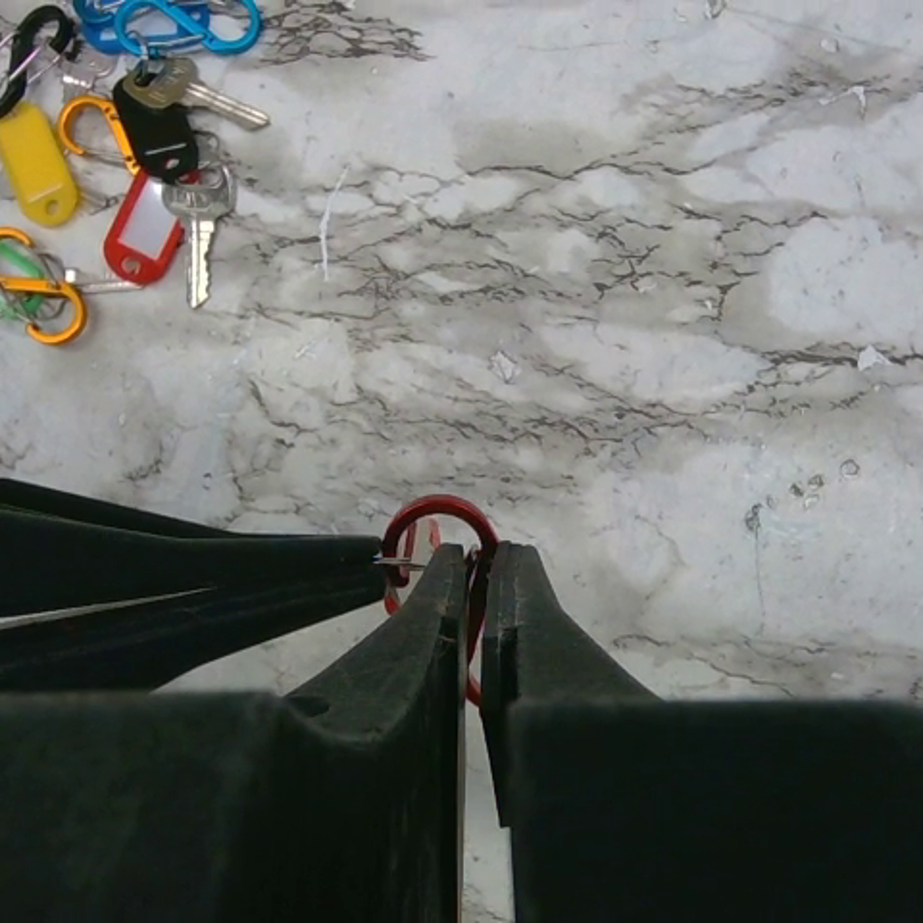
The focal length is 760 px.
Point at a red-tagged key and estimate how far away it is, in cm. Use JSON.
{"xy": [143, 239], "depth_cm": 27.3}
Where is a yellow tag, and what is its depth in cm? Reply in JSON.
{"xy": [24, 139], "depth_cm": 27.9}
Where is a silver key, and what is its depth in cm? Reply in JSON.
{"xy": [177, 85], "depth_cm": 27.5}
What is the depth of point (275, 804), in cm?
3.2
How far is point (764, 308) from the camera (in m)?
0.256
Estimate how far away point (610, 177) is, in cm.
26.2
